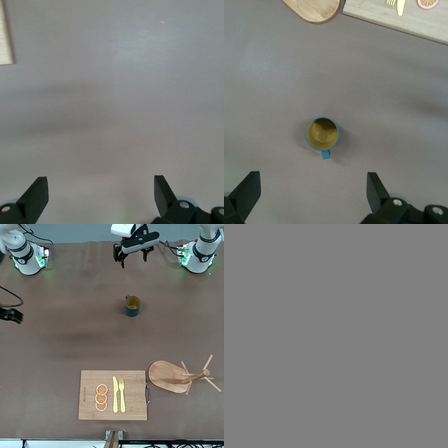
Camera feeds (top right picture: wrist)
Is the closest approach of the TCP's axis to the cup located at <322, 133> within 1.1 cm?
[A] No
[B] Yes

A

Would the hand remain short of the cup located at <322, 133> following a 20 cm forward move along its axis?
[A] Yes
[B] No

A

